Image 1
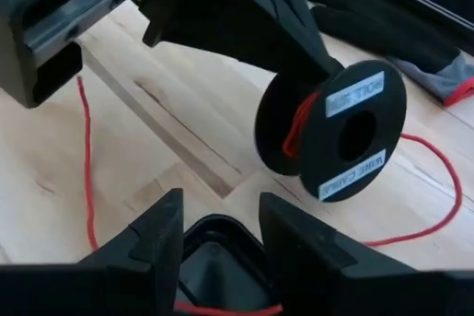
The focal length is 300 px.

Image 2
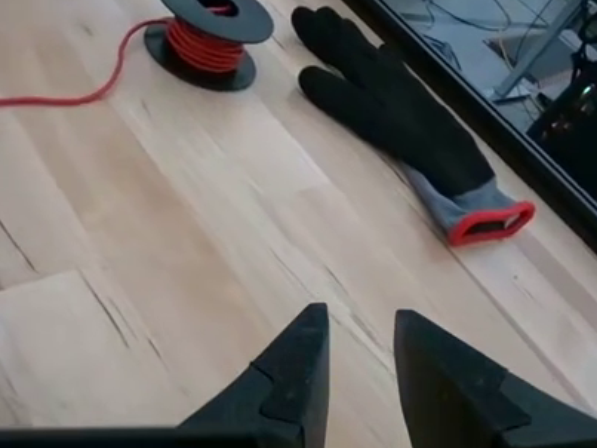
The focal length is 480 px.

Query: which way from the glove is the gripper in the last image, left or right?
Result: Left
